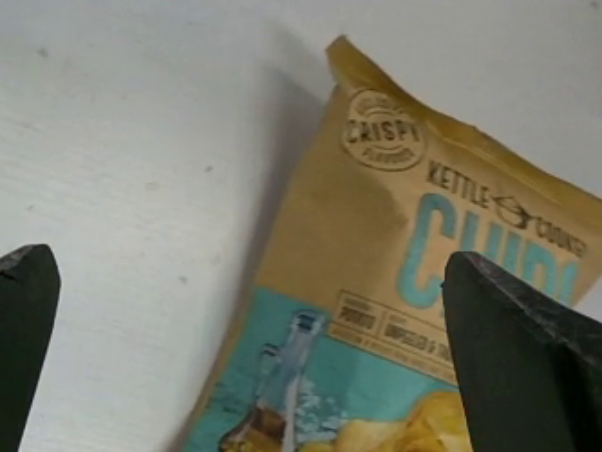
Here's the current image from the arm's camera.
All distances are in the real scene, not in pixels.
the spot at pixel (355, 134) → the spot at pixel (478, 264) length	20.6cm
estimated 3D distance, the spot at pixel (478, 91) to the spot at pixel (24, 2)	28.9cm
camera-to-spot at pixel (355, 134) distance	33.3cm
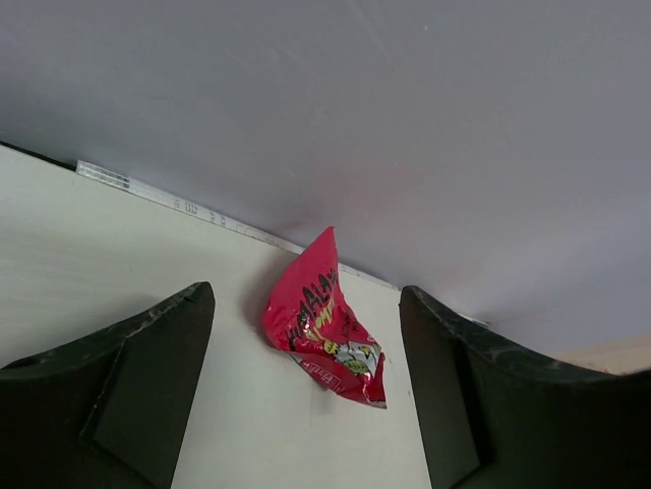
the spot at pixel (395, 331) → the spot at pixel (366, 221) length	11.3cm
estimated 3D distance, the spot at pixel (529, 119) to the spot at pixel (477, 473)	17.4cm
camera-to-spot at pixel (231, 240) distance	20.2cm
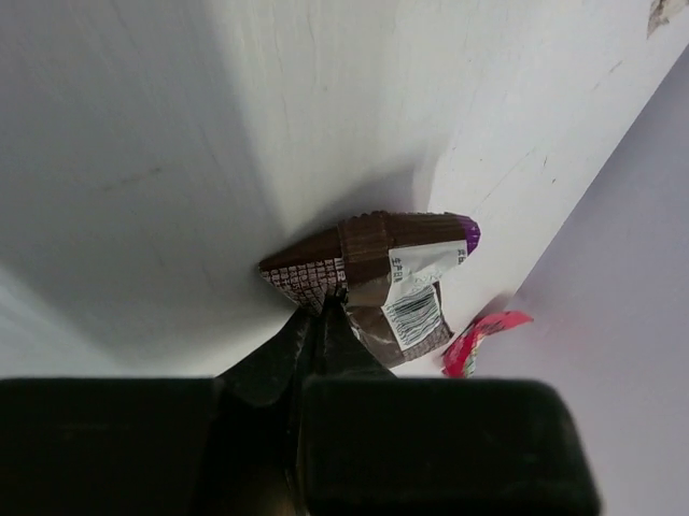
the spot at pixel (24, 244) → the spot at pixel (195, 228) length	3.1cm
estimated 3D distance, the spot at pixel (542, 66) to the spot at pixel (66, 318)	14.9cm
camera-to-spot at pixel (66, 318) distance	8.7cm
